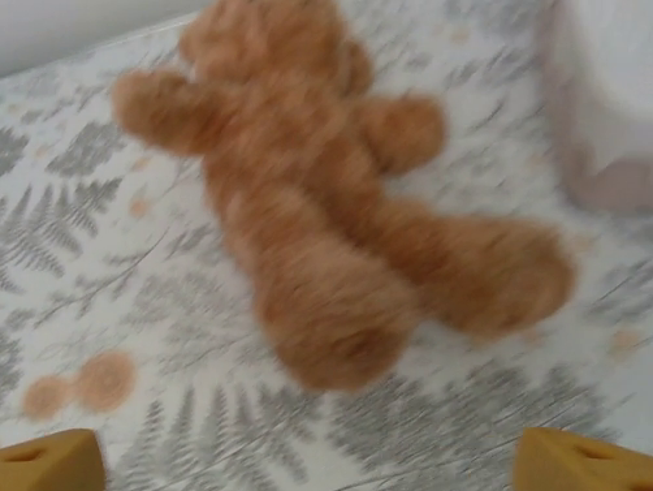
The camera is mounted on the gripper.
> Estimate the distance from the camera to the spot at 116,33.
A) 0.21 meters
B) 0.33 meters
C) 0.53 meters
C) 0.53 meters
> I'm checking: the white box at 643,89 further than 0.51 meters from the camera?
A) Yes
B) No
B) No
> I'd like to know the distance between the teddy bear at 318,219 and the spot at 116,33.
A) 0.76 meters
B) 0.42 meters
B) 0.42 meters
